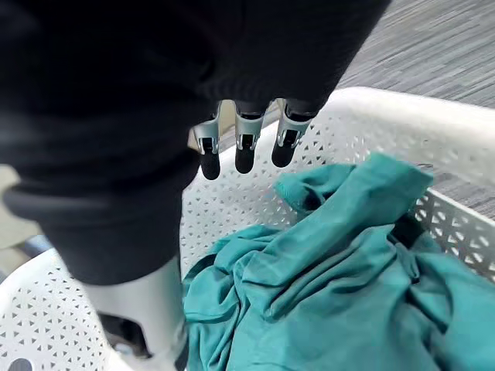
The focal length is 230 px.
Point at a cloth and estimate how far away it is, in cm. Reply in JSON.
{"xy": [330, 293], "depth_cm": 16.6}
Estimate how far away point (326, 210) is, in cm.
18.5
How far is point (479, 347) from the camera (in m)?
0.12
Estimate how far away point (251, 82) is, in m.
0.06
